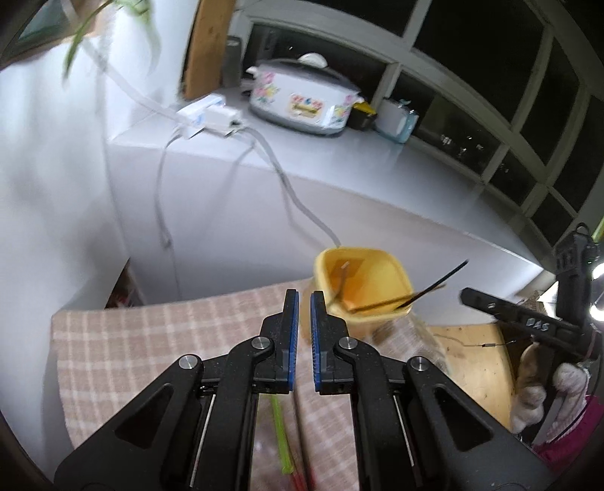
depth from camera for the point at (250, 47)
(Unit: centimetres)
73.0 centimetres from the camera.
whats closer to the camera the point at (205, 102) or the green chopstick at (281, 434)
Should be the green chopstick at (281, 434).
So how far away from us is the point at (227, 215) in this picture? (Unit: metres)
The point at (227, 215) sits about 0.396 metres away.
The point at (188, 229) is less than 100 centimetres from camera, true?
Yes
